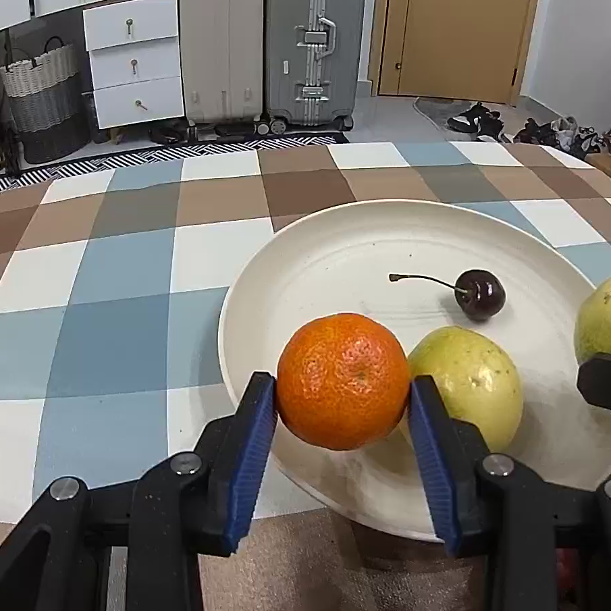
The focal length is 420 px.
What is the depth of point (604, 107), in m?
1.58
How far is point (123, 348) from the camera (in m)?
0.19
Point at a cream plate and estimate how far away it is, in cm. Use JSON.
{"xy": [328, 263], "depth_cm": 23.0}
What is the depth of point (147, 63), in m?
1.22
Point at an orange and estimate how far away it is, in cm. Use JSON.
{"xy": [343, 370], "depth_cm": 11.0}
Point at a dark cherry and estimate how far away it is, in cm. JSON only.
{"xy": [479, 290], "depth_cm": 20.3}
